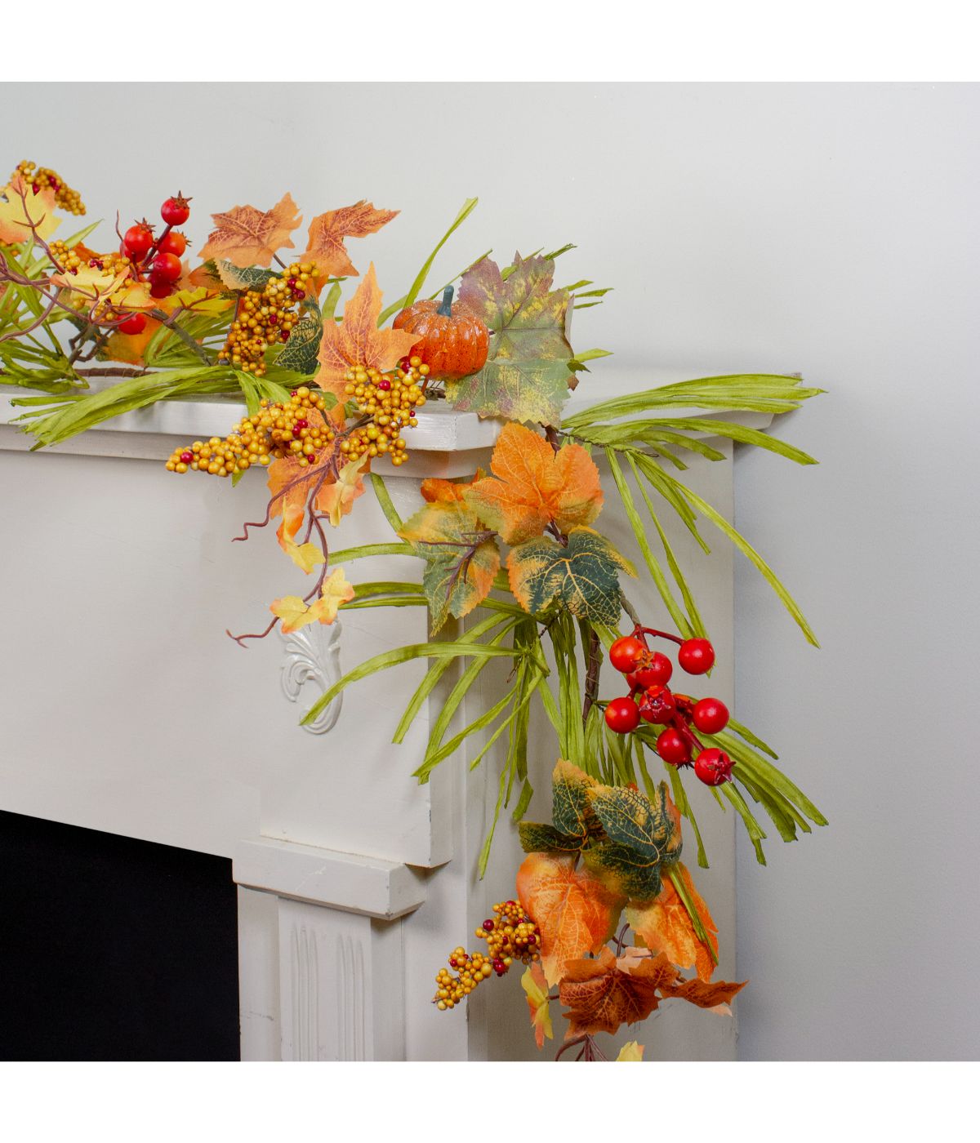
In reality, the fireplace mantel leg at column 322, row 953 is 11.6 cm wide.
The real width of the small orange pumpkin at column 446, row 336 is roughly 6.2 cm.
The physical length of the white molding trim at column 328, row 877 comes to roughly 13.6 cm.
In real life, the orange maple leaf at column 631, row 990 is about 11.7 cm long.
